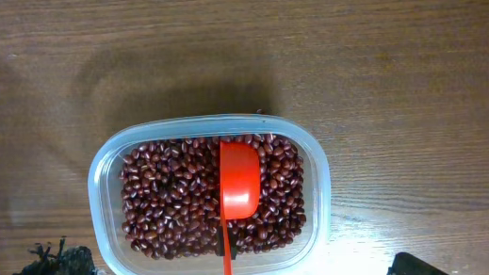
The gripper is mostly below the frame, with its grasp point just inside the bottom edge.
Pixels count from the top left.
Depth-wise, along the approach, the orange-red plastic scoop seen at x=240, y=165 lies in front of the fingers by 4.5 inches.
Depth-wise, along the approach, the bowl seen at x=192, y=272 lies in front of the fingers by 3.8 inches.
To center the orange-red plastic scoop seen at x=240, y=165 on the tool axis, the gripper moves 0.1 inches to the left and 0.9 inches down.
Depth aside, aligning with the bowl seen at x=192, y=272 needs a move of 1.6 inches to the left and 4.1 inches down.
